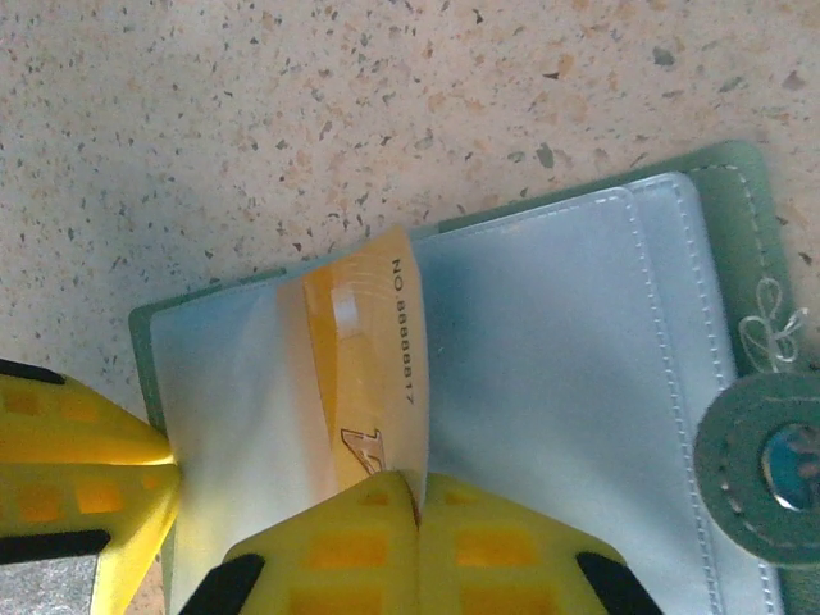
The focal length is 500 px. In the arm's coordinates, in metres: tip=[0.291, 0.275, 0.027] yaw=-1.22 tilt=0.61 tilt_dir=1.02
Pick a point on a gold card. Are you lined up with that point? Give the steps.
Gold card: pixel (360, 372)
Going straight down, the gripper lands at: (454, 468)
Offset right in the picture ~ -0.014 m
Offset up in the picture ~ 0.022 m
Picture right, in the arm's axes = (cos(yaw), sin(yaw)) = (cos(-1.22), sin(-1.22)) = (0.344, -0.939)
Picture up, in the arm's axes = (-sin(yaw), cos(yaw)) = (0.939, 0.344)
Move = offset right * picture right + offset up * picture up = -0.014 * (0.344, -0.939) + 0.022 * (0.939, 0.344) = (0.016, 0.021) m
New position = tip + move = (0.291, 0.275) + (0.016, 0.021) = (0.307, 0.296) m
Distance to move = sqrt(0.016**2 + 0.021**2) = 0.026 m
Lined up (within 0.02 m)? 0.026 >= 0.02, so no
